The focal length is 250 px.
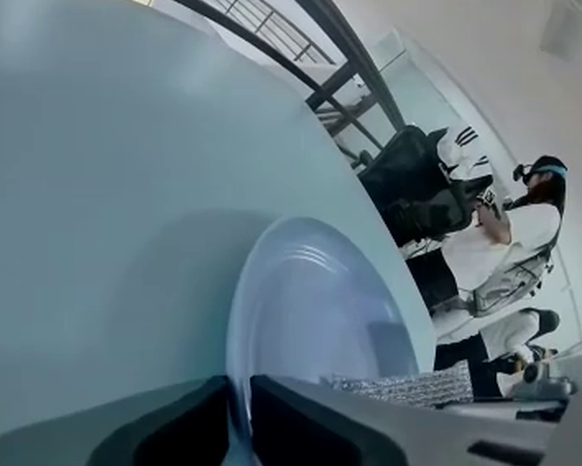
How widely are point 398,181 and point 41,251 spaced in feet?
4.221

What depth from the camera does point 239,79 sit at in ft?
1.372

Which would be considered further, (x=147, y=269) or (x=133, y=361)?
(x=147, y=269)

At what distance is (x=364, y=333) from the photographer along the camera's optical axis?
231 mm

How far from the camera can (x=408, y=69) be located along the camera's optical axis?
4510mm

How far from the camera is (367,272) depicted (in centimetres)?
24.6

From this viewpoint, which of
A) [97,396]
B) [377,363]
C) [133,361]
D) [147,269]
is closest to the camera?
[97,396]

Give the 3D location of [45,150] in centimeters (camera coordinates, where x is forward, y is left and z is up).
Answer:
(10.4, 14.6, 5.6)

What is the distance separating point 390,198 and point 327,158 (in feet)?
2.602

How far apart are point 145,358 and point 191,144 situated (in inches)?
7.46

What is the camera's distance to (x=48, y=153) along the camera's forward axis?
10.5 cm

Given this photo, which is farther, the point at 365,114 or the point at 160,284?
the point at 365,114

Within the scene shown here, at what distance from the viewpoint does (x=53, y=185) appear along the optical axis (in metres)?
0.101

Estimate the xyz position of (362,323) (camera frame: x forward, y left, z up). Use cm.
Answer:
(23.5, -7.2, -8.6)

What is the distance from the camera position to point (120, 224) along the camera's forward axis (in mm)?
125

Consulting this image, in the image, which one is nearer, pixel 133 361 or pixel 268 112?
pixel 133 361

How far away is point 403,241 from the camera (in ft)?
4.206

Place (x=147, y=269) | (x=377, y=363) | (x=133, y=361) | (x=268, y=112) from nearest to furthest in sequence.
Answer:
(x=133, y=361), (x=147, y=269), (x=377, y=363), (x=268, y=112)

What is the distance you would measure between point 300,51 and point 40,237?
5185 millimetres

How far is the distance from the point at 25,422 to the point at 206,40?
616 mm

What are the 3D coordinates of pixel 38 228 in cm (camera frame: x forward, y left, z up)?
(8.6, 12.5, 0.6)

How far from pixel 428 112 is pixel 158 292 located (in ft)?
18.151

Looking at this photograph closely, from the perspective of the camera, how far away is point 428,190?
3.667 feet
